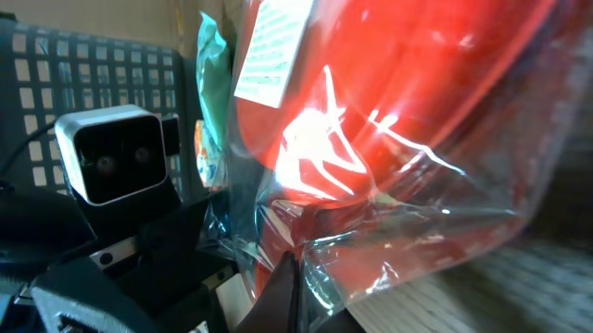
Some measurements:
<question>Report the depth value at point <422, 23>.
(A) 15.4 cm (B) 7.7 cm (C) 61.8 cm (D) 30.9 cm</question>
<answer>B</answer>
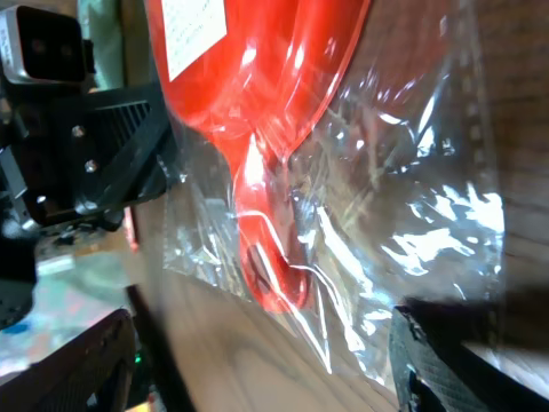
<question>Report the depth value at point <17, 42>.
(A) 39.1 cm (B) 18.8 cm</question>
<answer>B</answer>
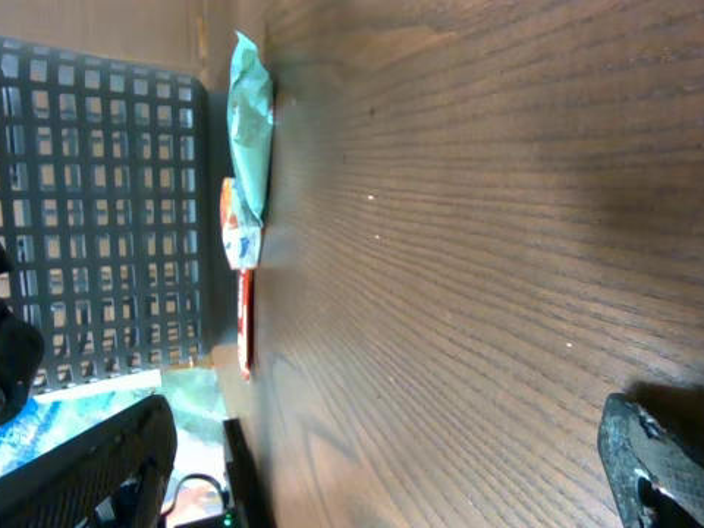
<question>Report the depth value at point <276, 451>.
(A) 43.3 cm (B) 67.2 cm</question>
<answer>A</answer>
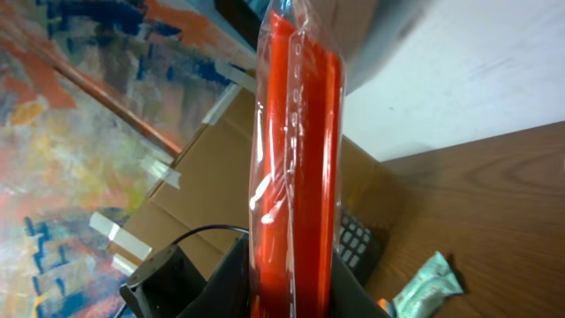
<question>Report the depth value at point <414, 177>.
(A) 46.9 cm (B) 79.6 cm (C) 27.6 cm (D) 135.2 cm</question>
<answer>B</answer>
